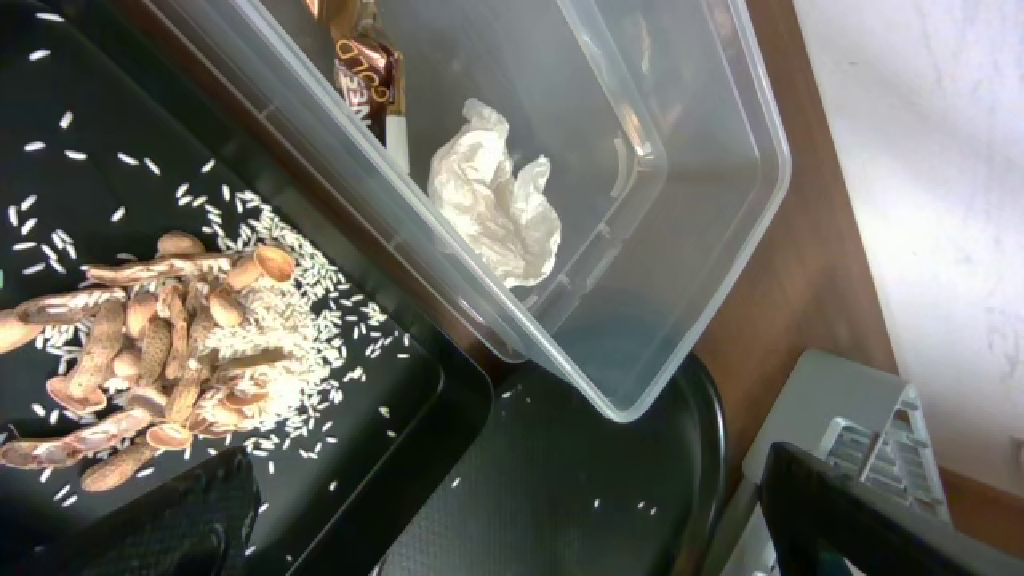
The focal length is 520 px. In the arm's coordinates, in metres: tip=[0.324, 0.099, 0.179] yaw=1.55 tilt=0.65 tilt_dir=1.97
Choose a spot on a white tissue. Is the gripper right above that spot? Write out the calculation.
White tissue: at (496, 207)
Going straight down, the gripper lands at: (286, 292)
Gap right in the picture ≈ 0.090 m
Gap up in the picture ≈ 0.039 m
Picture right, in the arm's axes = (cos(yaw), sin(yaw)) = (cos(1.55), sin(1.55)) = (0.021, 1.000)
Picture up, in the arm's axes = (-sin(yaw), cos(yaw)) = (-1.000, 0.021)
Move = gap right × picture right + gap up × picture up = 0.090 × (0.021, 1.000) + 0.039 × (-1.000, 0.021) = (-0.037, 0.091) m
Goal = tip + move = (0.324, 0.099) + (-0.037, 0.091) = (0.287, 0.190) m
Length of the move = √((-0.037)² + 0.091²) = 0.098 m
Lined up (within 0.02 m)? 0.098 ≥ 0.02, so no
